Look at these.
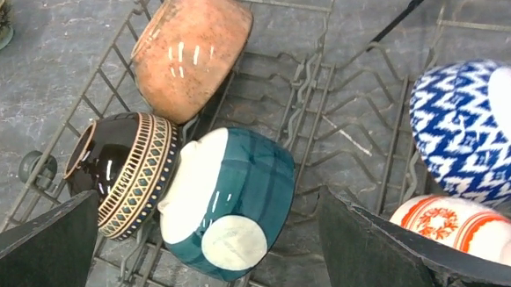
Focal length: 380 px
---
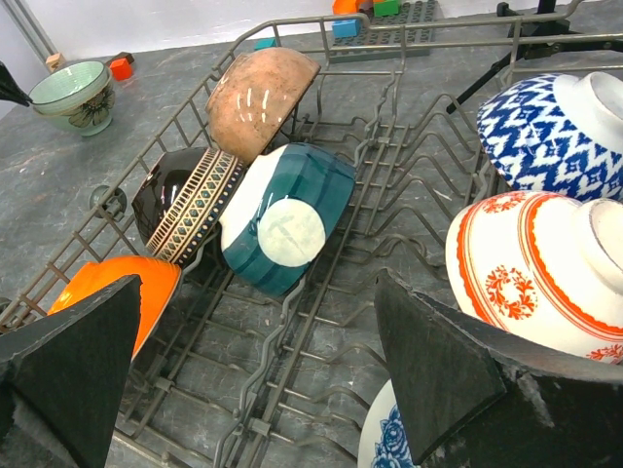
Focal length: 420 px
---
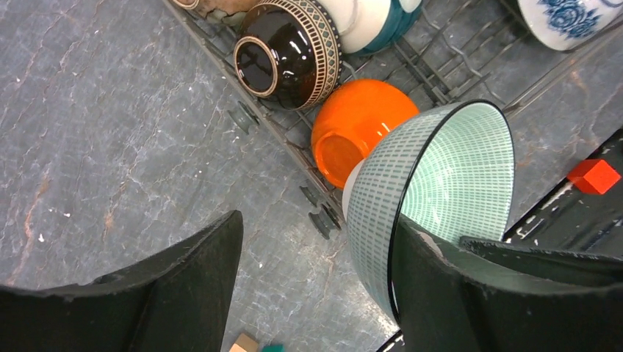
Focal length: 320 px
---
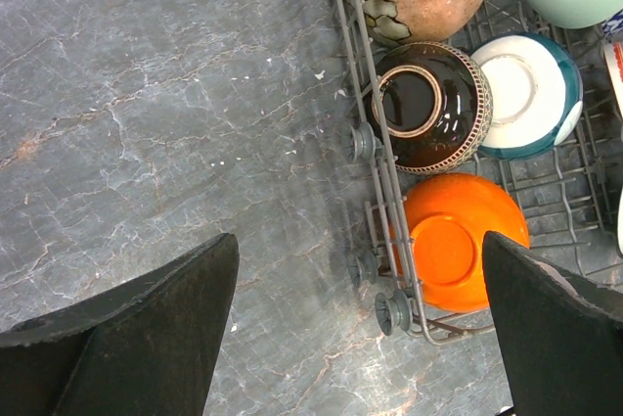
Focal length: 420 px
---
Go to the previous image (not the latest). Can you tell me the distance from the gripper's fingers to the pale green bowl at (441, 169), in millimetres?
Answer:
81
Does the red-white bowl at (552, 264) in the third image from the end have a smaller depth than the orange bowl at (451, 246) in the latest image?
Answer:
yes
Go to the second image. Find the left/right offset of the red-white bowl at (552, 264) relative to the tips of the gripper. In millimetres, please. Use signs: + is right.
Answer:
+141
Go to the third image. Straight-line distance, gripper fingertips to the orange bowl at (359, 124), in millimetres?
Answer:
134
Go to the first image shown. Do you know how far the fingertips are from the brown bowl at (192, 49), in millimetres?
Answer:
175
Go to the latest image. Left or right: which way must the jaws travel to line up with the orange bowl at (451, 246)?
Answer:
right
